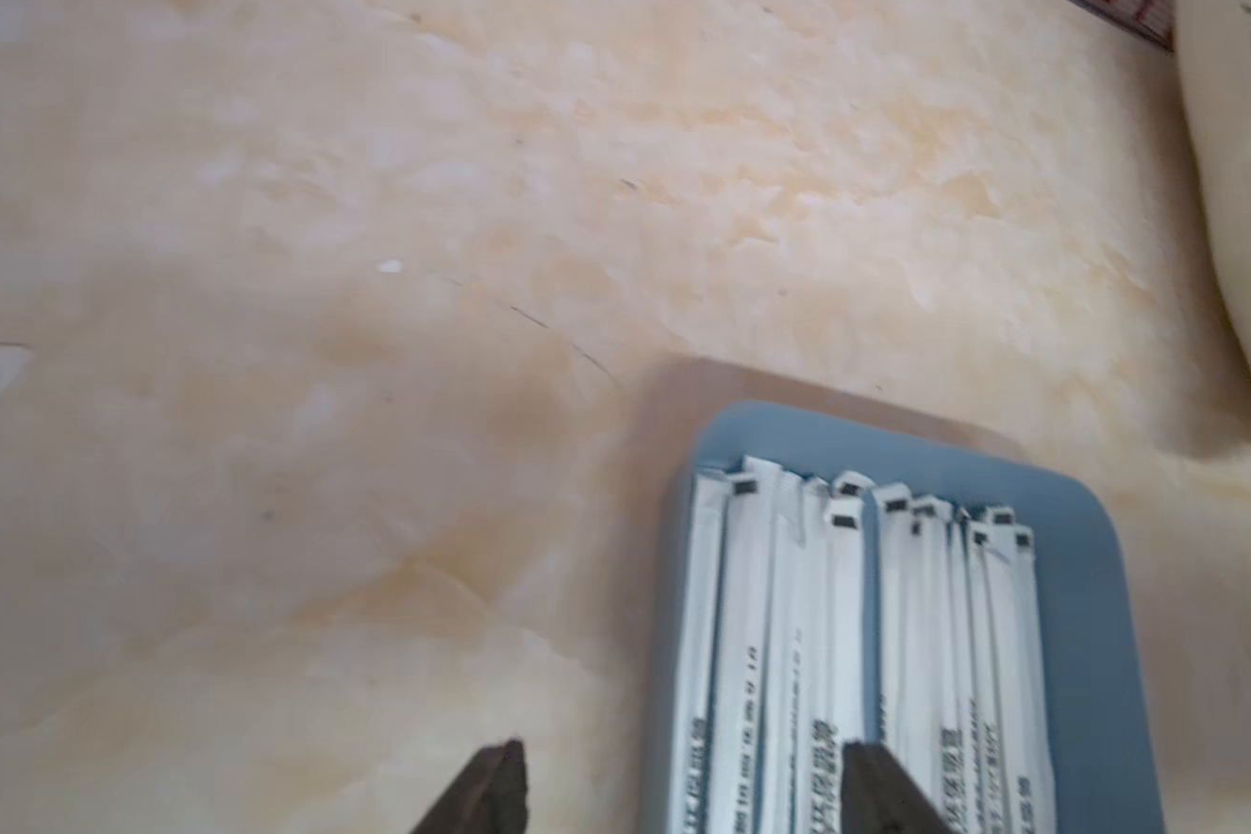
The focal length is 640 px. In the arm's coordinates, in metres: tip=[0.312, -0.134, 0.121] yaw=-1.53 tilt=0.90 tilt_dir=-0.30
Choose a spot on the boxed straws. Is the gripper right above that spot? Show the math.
Boxed straws: at (783, 645)
Where the gripper would land: (535, 728)
Offset right in the picture: about 0.080 m
Offset up in the picture: about 0.022 m
Picture right, in the arm's axes = (cos(yaw), sin(yaw)) = (cos(-1.53), sin(-1.53)) = (0.041, -0.999)
Picture up, in the arm's axes = (-sin(yaw), cos(yaw)) = (0.999, 0.041)
Move = offset right * picture right + offset up * picture up = 0.080 * (0.041, -0.999) + 0.022 * (0.999, 0.041) = (0.025, -0.079) m
New position = tip + move = (0.312, -0.134) + (0.025, -0.079) = (0.337, -0.213) m
Distance to move = sqrt(0.025^2 + (-0.079)^2) = 0.083 m
Lined up (within 0.02 m)? 0.083 >= 0.02, so no
